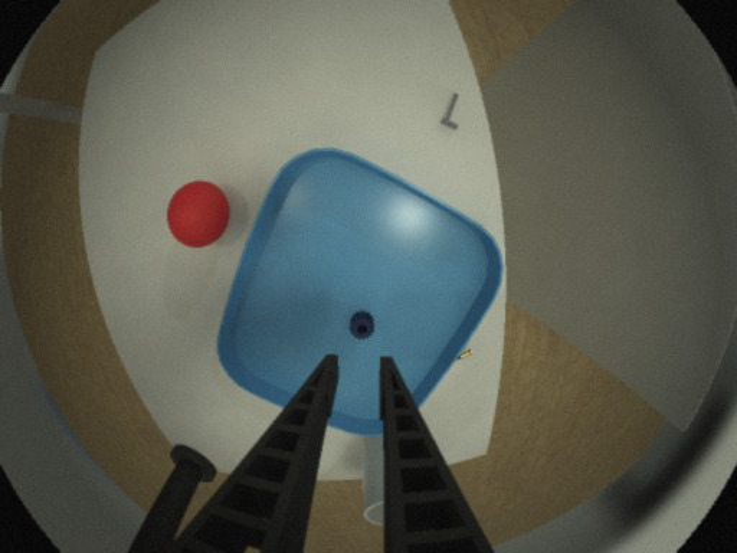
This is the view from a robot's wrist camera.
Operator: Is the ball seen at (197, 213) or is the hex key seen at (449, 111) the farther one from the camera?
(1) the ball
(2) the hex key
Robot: (2)
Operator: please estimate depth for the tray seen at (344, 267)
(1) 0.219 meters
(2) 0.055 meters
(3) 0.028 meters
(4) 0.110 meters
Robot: (1)
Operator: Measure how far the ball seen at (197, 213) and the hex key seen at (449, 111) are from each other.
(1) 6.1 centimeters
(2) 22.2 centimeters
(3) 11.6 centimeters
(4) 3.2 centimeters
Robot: (2)
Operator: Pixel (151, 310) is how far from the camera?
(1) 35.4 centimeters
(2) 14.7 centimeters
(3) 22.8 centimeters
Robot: (3)
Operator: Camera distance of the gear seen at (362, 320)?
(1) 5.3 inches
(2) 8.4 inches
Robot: (2)
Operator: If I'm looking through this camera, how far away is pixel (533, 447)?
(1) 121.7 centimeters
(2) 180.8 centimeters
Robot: (1)
